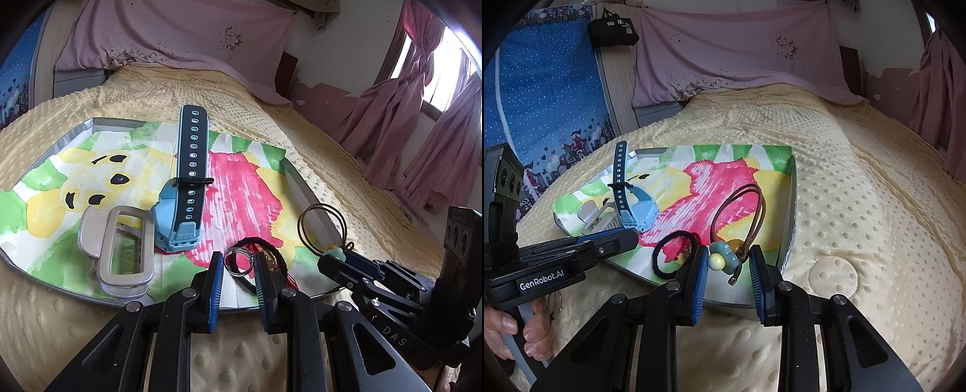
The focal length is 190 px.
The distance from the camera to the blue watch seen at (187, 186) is 4 in.
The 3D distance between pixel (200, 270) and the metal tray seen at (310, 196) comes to 7 in.
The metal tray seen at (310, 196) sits 10 in from the camera.
